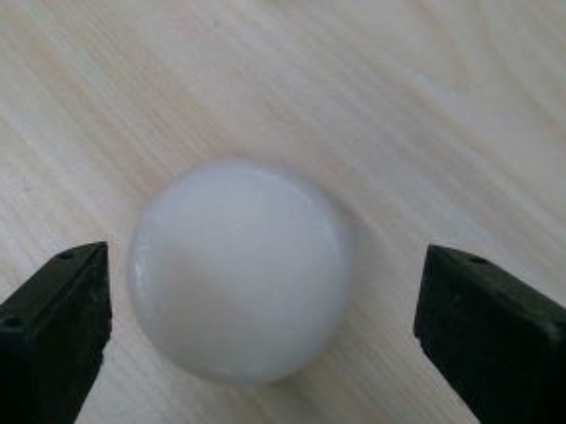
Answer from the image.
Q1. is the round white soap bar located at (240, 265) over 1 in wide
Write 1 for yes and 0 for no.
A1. 1

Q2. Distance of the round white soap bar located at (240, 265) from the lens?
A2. Approximately 4.6 in

